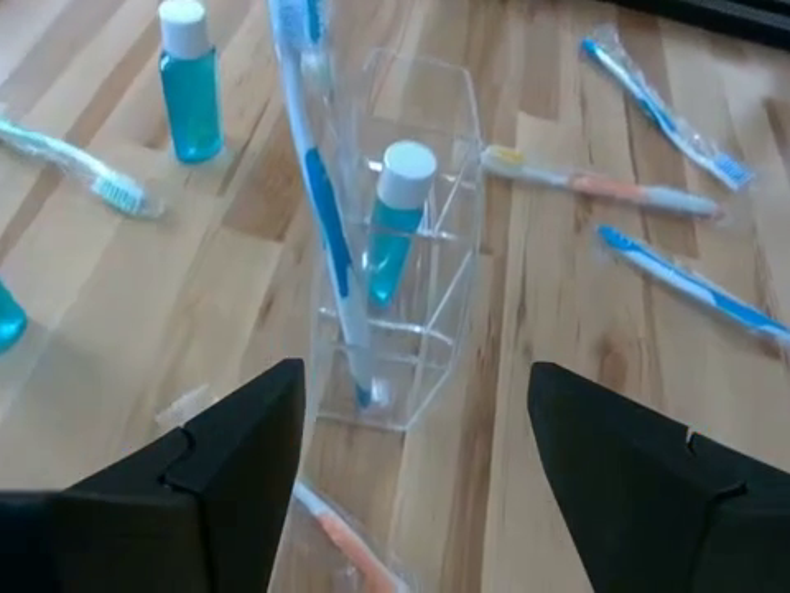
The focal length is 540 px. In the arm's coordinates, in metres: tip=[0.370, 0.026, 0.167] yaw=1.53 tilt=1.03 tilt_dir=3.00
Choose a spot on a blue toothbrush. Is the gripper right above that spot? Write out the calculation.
Blue toothbrush: at (320, 196)
Spot straight below the gripper: (336, 563)
Error right in the image ≈ -0.023 m
Error up in the image ≈ 0.105 m
Image right, in the arm's axes = (cos(yaw), sin(yaw)) = (cos(1.53), sin(1.53)) = (0.041, 0.999)
Image up, in the arm's axes = (-sin(yaw), cos(yaw)) = (-0.999, 0.041)
Move = error right * image right + error up * image up = -0.023 * (0.041, 0.999) + 0.105 * (-0.999, 0.041) = (-0.106, -0.019) m
Target = tip + move = (0.370, 0.026) + (-0.106, -0.019) = (0.264, 0.007) m
Length of the move = sqrt((-0.106)^2 + (-0.019)^2) = 0.108 m
Lined up (within 0.02 m)? 0.108 >= 0.02, so no
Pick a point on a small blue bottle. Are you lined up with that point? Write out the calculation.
Small blue bottle: at (395, 223)
Spot straight below the gripper: (336, 563)
Error right in the image ≈ 0.011 m
Error up in the image ≈ 0.124 m
Image right, in the arm's axes = (cos(yaw), sin(yaw)) = (cos(1.53), sin(1.53)) = (0.041, 0.999)
Image up, in the arm's axes = (-sin(yaw), cos(yaw)) = (-0.999, 0.041)
Move = error right * image right + error up * image up = 0.011 * (0.041, 0.999) + 0.124 * (-0.999, 0.041) = (-0.123, 0.016) m
Target = tip + move = (0.370, 0.026) + (-0.123, 0.016) = (0.247, 0.042) m
Length of the move = sqrt((-0.123)^2 + 0.016^2) = 0.124 m
Lined up (within 0.02 m)? 0.124 >= 0.02, so no
